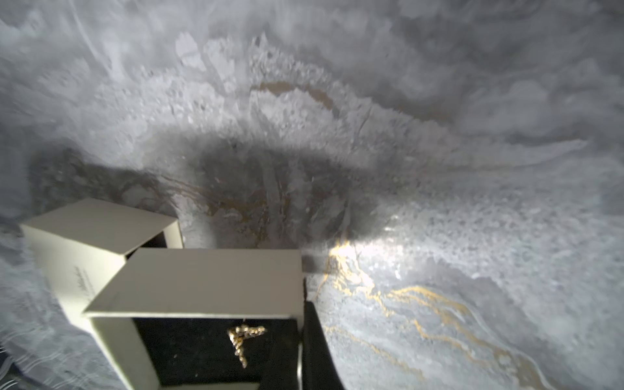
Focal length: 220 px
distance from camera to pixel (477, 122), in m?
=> approx. 0.079 metres
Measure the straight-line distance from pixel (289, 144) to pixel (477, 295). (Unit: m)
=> approx. 0.108 metres
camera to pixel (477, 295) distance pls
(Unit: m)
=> approx. 0.100 metres
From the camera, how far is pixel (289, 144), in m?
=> approx. 0.101 metres
